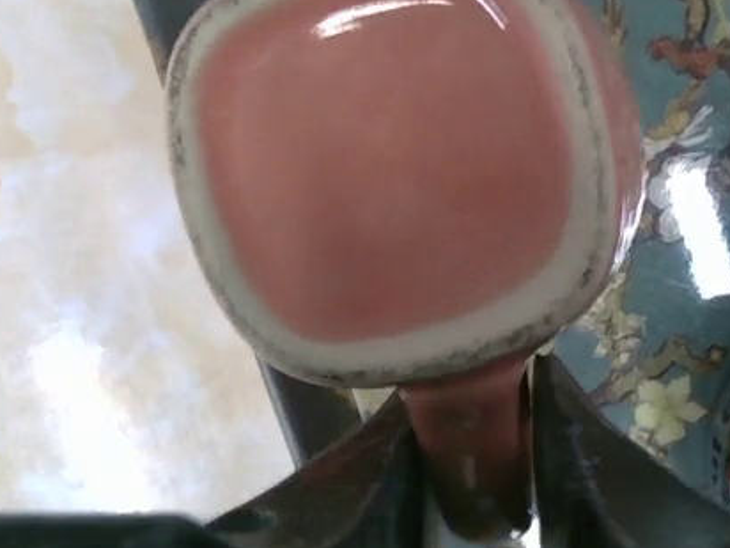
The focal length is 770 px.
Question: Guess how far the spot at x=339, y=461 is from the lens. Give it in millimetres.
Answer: 95 millimetres

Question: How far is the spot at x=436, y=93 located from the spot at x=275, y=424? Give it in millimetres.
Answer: 120 millimetres

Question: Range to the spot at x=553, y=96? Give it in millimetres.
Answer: 75 millimetres

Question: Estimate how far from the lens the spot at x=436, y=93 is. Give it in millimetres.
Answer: 76 millimetres

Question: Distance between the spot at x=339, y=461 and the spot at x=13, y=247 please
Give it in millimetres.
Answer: 120 millimetres

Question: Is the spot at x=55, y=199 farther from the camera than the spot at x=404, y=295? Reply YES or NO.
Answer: YES

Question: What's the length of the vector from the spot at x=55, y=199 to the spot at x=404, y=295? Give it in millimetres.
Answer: 124 millimetres

